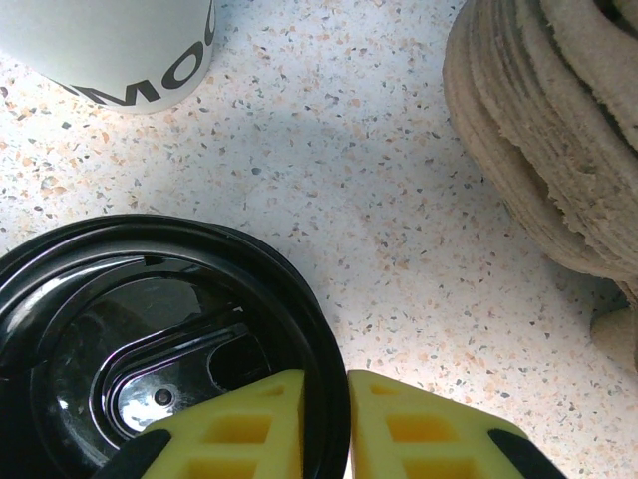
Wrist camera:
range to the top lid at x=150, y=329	10.0 centimeters.
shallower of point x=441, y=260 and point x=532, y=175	Point x=532, y=175.
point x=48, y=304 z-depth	9.2 centimeters.
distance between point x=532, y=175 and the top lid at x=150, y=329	11.1 centimeters.
